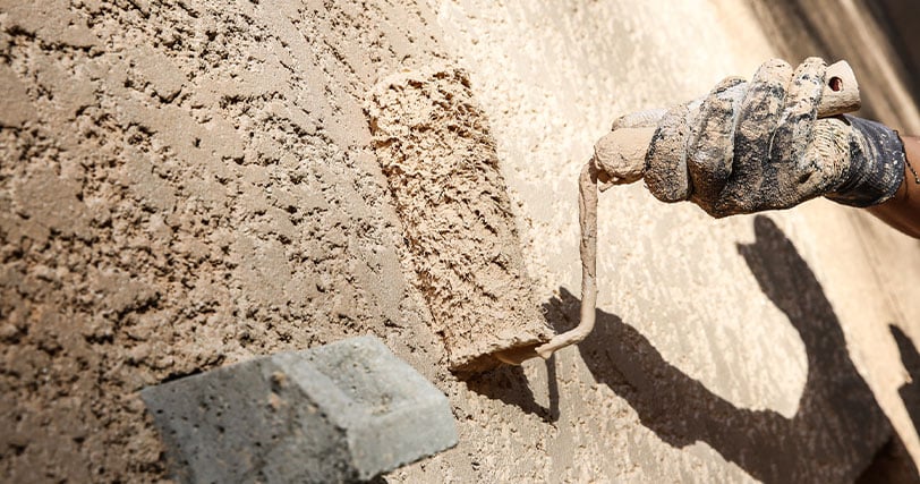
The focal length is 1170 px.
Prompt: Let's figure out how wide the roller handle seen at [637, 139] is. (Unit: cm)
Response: 2.8

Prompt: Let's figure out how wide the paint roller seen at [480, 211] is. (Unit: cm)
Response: 16.7

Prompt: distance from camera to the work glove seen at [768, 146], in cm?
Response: 64.9

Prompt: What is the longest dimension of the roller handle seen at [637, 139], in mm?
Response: 154

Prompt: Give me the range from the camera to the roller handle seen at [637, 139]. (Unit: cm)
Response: 66.8

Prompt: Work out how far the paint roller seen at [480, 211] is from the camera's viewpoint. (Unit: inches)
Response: 25.9

